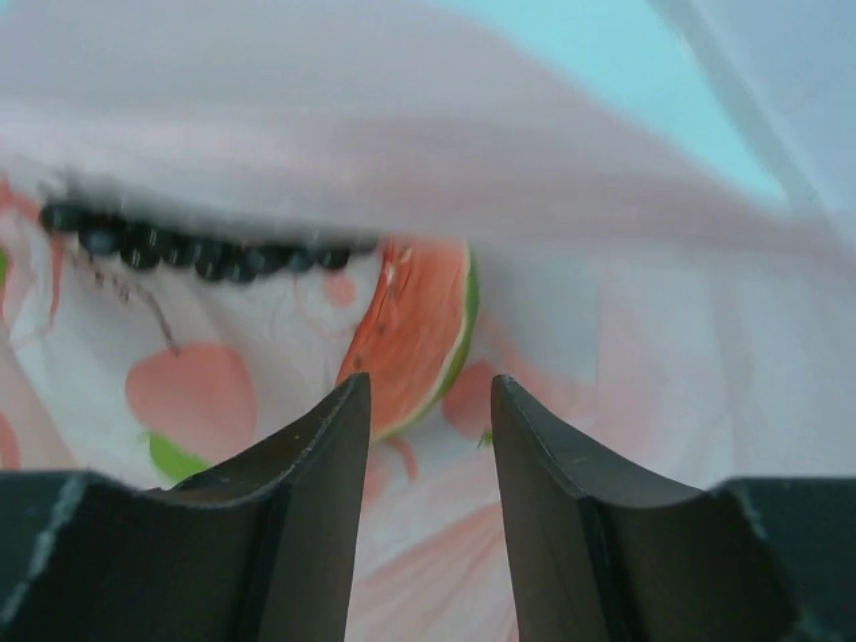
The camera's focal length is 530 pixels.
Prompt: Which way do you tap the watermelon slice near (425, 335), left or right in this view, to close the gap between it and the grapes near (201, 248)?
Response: left

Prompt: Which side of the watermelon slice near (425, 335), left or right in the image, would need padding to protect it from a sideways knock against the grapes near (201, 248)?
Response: left

